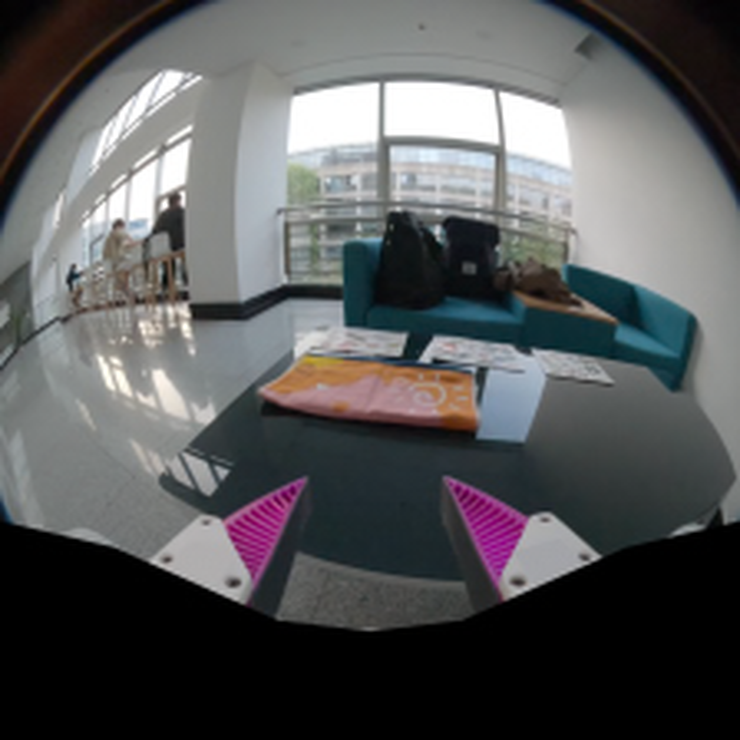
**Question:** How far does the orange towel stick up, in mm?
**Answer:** 19

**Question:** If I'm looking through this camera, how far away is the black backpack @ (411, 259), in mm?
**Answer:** 1002

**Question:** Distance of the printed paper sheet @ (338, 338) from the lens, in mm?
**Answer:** 712

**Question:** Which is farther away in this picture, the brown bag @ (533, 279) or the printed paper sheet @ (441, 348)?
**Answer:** brown bag

